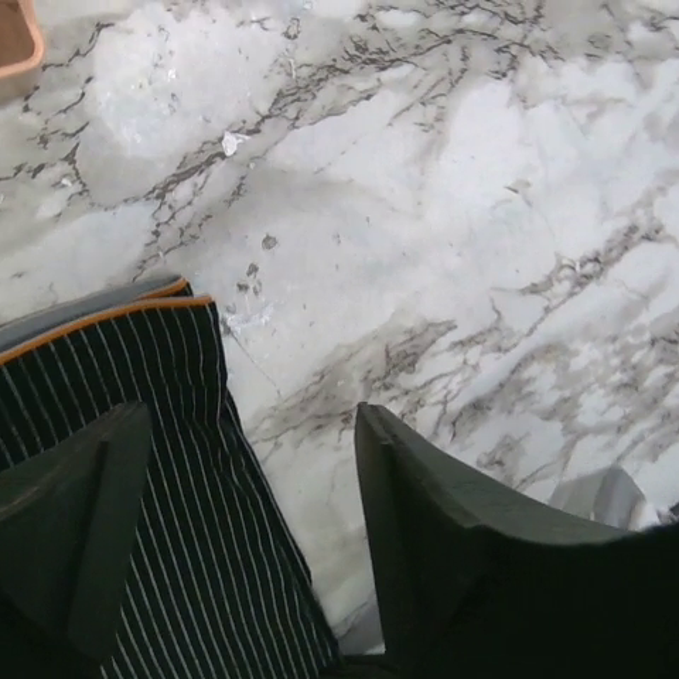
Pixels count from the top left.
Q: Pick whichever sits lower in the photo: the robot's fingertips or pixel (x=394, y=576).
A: Pixel (x=394, y=576) is lower in the photo.
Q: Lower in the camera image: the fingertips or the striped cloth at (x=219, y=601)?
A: In the camera image, the striped cloth at (x=219, y=601) appears lower than the fingertips.
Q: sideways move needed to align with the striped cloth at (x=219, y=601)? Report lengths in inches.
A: Just about 0.7 in to the left.
